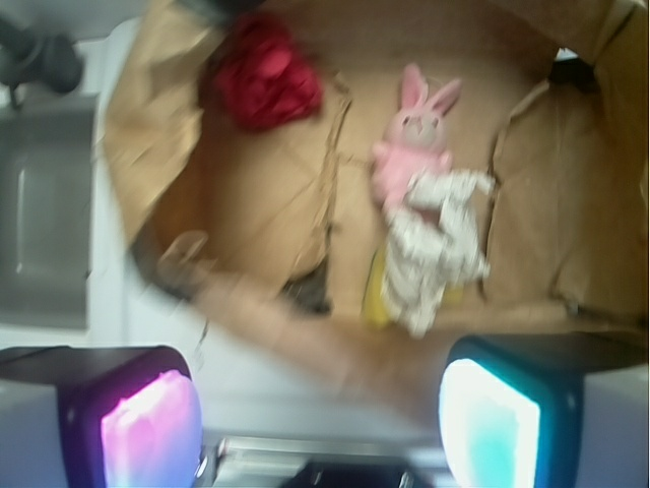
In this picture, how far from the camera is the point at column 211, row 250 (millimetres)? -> 223 mm
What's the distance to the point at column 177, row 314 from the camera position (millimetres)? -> 229 mm
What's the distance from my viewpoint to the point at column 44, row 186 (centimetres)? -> 30.7 cm
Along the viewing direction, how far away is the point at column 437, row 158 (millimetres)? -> 191 mm
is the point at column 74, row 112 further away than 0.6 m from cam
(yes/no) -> no
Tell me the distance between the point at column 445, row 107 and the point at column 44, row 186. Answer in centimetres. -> 35.9 cm
